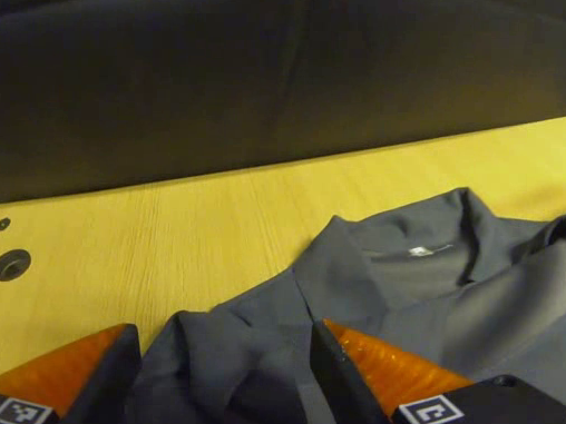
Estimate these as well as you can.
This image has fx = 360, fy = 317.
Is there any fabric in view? Yes, there is.
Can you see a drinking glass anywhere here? No, there isn't one.
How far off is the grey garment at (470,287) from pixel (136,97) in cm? 36.6 centimeters
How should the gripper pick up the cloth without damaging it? Pinch a raised fold gently and lift slowly.
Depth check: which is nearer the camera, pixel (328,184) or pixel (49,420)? pixel (49,420)
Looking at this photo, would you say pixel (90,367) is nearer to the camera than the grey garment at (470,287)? yes
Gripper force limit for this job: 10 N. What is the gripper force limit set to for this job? 10 N
